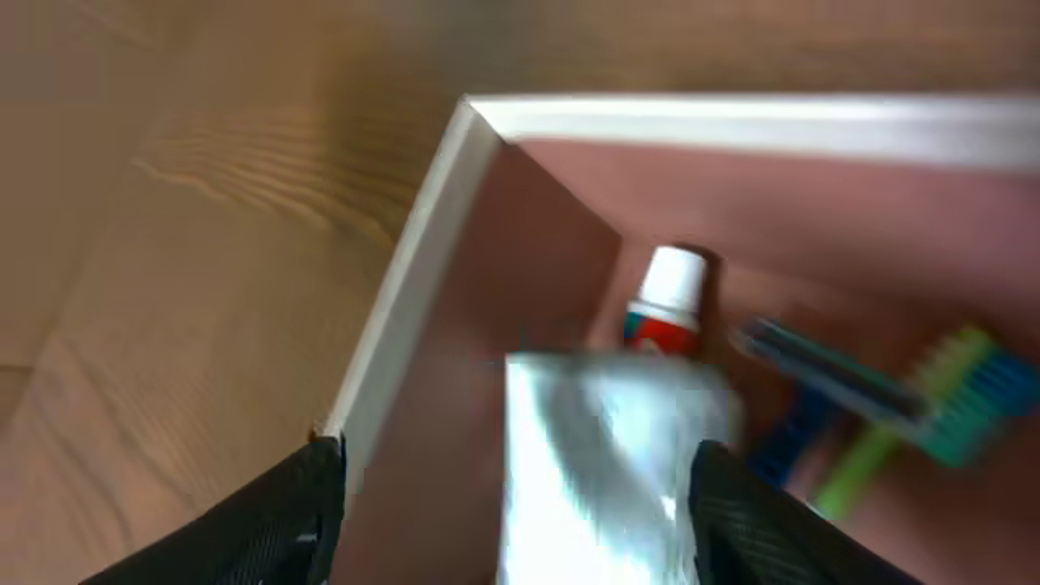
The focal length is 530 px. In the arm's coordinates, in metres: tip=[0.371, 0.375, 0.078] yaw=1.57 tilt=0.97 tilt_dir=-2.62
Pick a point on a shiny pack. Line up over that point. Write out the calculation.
Shiny pack: pixel (611, 447)
Going straight down, the gripper lands at: (634, 486)
Offset right in the picture ≈ -0.005 m
Offset up in the picture ≈ 0.009 m
Picture right, in the arm's axes = (cos(yaw), sin(yaw)) = (cos(1.57), sin(1.57)) = (0.001, 1.000)
Picture up, in the arm's axes = (-sin(yaw), cos(yaw)) = (-1.000, 0.001)
Move = offset right × picture right + offset up × picture up = -0.005 × (0.001, 1.000) + 0.009 × (-1.000, 0.001) = (-0.009, -0.005) m
Target = tip + move = (0.371, 0.375) + (-0.009, -0.005) = (0.362, 0.370) m
Distance to move = √((-0.009)² + (-0.005)²) = 0.010 m
Lined up before moving (within 0.02 m)? 0.010 < 0.02, so yes
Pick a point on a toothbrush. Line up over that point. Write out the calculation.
Toothbrush: pixel (912, 390)
Going straight down, the gripper lands at: (634, 486)
Offset right in the picture ≈ 0.062 m
Offset up in the picture ≈ 0.022 m
Picture right, in the arm's axes = (cos(yaw), sin(yaw)) = (cos(1.57), sin(1.57)) = (0.001, 1.000)
Picture up, in the arm's axes = (-sin(yaw), cos(yaw)) = (-1.000, 0.001)
Move = offset right × picture right + offset up × picture up = 0.062 × (0.001, 1.000) + 0.022 × (-1.000, 0.001) = (-0.022, 0.062) m
Target = tip + move = (0.371, 0.375) + (-0.022, 0.062) = (0.349, 0.437) m
Distance to move = √((-0.022)² + 0.062²) = 0.066 m
Lined up before moving (within 0.02 m)? 0.066 ≥ 0.02, so no
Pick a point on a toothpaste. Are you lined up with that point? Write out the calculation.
Toothpaste: pixel (667, 301)
Going straight down, the gripper lands at: (634, 486)
Offset right in the picture ≈ 0.009 m
Offset up in the picture ≈ 0.051 m
Picture right, in the arm's axes = (cos(yaw), sin(yaw)) = (cos(1.57), sin(1.57)) = (0.001, 1.000)
Picture up, in the arm's axes = (-sin(yaw), cos(yaw)) = (-1.000, 0.001)
Move = offset right × picture right + offset up × picture up = 0.009 × (0.001, 1.000) + 0.051 × (-1.000, 0.001) = (-0.051, 0.009) m
Target = tip + move = (0.371, 0.375) + (-0.051, 0.009) = (0.320, 0.384) m
Distance to move = √((-0.051)² + 0.009²) = 0.052 m
Lined up (within 0.02 m)? 0.052 ≥ 0.02, so no
